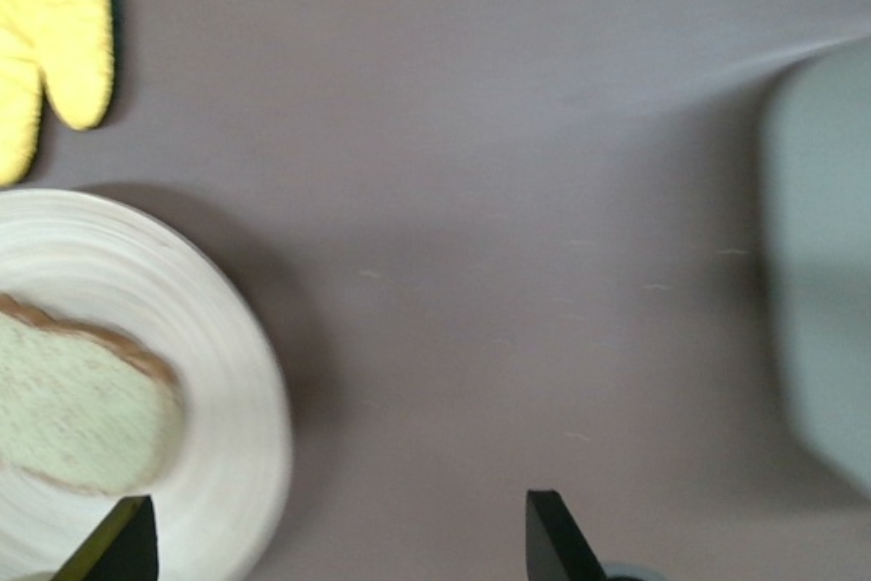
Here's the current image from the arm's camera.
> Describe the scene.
A slice of bread lies on a pale round plate at the left, with part of a fuzzy yellow item above it. A smooth grey-green object with rounded corners is partly visible at the right. They are on a greyish-brown surface, and two dark gripper fingers show at the bottom.
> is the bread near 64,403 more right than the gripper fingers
No.
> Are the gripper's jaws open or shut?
The gripper's jaws are open.
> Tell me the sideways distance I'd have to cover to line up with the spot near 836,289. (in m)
Right: 0.250 metres.
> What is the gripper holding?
Nothing visible.
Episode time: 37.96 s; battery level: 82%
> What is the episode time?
The episode time is 37.96 s.
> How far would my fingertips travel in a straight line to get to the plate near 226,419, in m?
0.247 metres.
